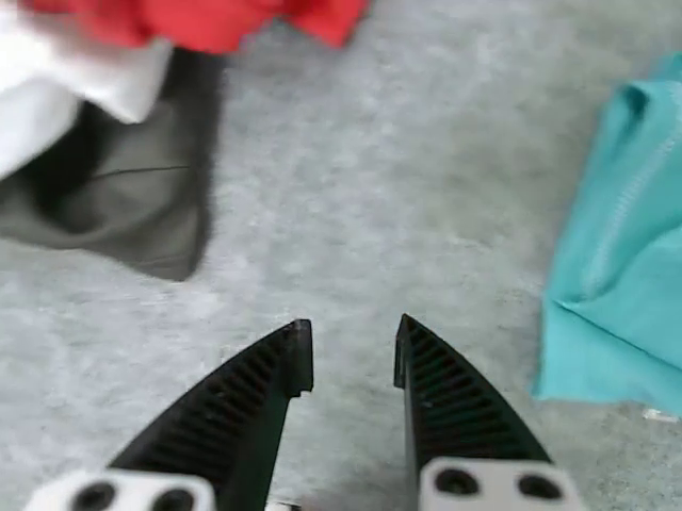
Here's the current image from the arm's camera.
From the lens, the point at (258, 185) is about 18.3 cm away.
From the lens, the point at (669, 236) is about 17.7 cm away.
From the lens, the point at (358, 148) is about 17.9 cm away.
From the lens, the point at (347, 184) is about 18.3 cm away.
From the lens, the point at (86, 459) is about 22.6 cm away.
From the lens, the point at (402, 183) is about 18.4 cm away.
